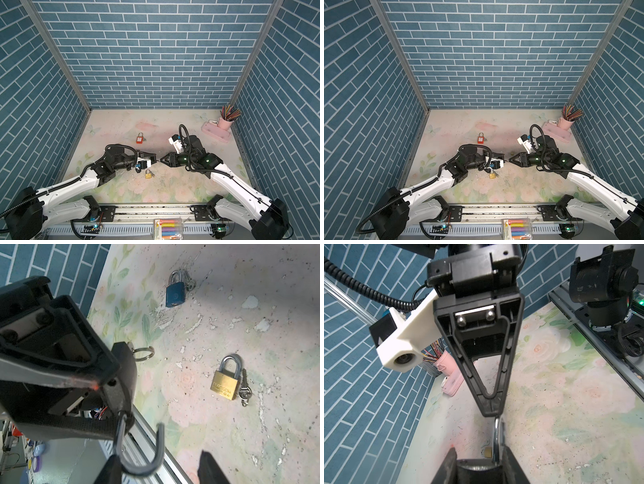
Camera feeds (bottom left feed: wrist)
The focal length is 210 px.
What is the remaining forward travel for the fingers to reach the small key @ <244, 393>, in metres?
0.154 m
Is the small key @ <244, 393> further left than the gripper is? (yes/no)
No
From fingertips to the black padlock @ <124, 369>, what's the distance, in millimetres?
46 mm
